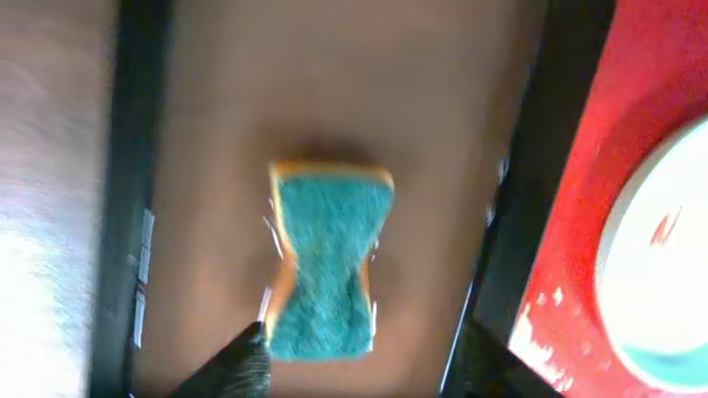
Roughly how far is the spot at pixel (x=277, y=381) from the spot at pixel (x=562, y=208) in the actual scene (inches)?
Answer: 7.6 in
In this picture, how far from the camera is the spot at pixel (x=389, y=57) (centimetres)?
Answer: 19.2 cm
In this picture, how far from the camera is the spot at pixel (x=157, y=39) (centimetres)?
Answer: 16.6 cm
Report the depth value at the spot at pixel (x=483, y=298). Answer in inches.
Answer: 8.6 in
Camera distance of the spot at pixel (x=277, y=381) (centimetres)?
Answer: 22.3 cm
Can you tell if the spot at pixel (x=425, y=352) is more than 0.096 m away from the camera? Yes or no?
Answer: yes
